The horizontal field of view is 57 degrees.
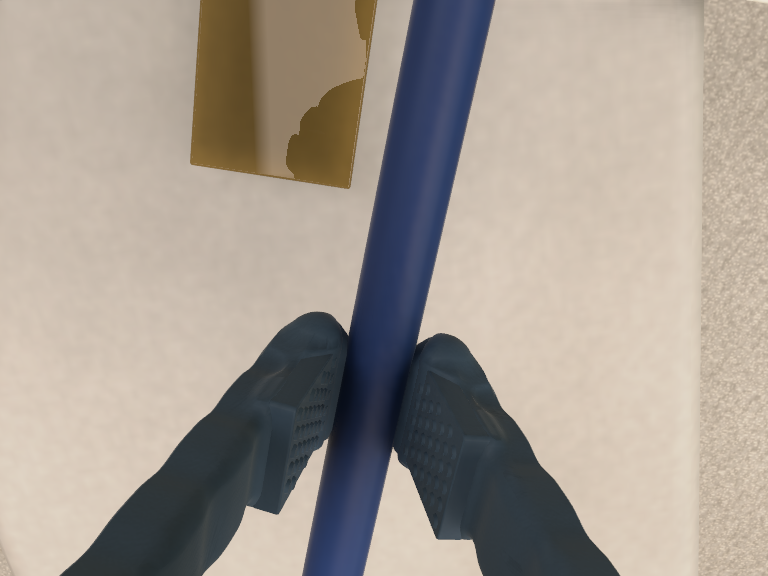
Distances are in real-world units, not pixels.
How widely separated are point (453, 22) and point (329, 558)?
128 millimetres

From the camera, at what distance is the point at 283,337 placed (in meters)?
0.158

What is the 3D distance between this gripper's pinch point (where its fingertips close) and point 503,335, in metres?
0.113

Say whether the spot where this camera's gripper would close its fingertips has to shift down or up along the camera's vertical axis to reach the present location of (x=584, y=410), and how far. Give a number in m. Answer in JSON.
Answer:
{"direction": "down", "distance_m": 0.027}

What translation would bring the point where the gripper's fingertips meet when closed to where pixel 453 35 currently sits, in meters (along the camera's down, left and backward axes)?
(-0.071, -0.016, 0.041)

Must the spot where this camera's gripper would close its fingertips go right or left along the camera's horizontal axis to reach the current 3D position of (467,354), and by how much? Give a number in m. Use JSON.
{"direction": "right", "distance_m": 0.022}

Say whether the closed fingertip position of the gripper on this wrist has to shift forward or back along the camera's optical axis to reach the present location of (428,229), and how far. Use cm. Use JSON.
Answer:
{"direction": "back", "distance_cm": 2.7}

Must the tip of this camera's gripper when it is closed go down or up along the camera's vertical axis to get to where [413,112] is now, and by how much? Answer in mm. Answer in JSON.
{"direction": "up", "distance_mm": 58}

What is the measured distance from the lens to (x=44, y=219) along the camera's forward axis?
258 millimetres

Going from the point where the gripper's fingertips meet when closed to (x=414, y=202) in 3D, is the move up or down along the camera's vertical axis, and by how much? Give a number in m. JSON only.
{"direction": "up", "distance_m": 0.041}

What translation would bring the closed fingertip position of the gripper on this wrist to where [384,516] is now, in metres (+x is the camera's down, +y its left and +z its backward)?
(0.076, -0.003, -0.131)

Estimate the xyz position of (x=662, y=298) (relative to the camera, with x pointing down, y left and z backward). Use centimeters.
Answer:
(0.4, -10.7, -27.1)

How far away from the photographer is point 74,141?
248 mm

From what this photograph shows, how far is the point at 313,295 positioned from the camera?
0.884 ft

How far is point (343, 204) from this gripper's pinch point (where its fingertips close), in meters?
0.099

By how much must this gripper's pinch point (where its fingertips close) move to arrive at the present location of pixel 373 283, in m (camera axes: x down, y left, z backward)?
(-0.024, -0.001, 0.022)

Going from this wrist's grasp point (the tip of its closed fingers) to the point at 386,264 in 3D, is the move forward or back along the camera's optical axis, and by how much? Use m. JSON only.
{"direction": "back", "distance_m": 0.025}

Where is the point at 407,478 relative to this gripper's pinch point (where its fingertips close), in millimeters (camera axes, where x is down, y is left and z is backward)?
(57, -13, -124)
